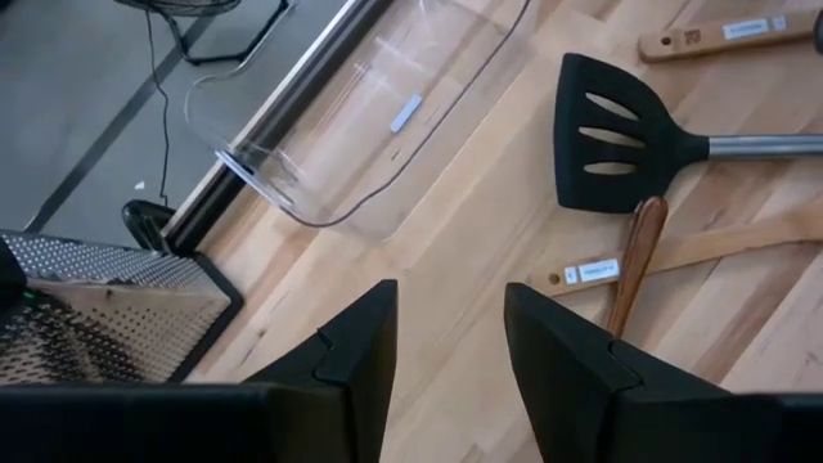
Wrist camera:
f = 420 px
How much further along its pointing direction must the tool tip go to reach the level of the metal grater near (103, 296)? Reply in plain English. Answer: Around 144 millimeters to go.
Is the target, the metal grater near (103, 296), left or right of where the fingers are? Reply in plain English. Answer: Left, as far as I can tell.
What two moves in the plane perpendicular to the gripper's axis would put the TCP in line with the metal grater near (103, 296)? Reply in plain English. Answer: It's 215 millimeters to the left and 75 millimeters down in the gripper's frame.
